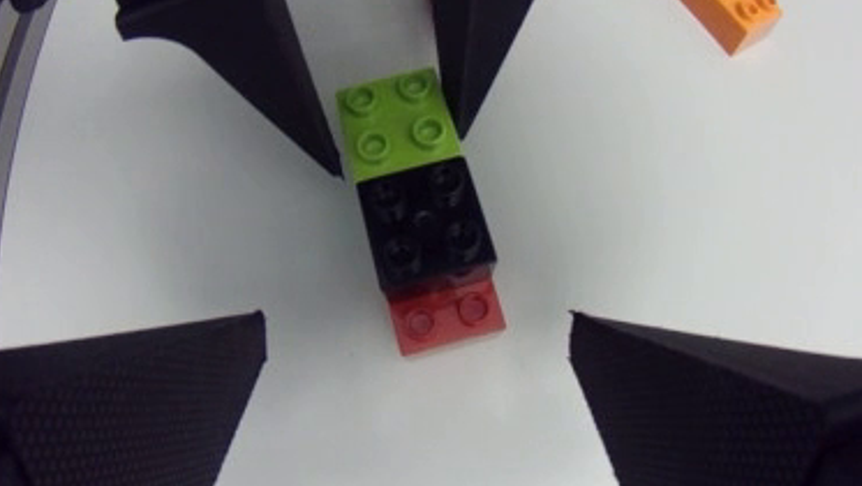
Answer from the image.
Q: Does the width of the small green brick near (391,109) exceed 72 millimetres? Reply YES or NO.
A: NO.
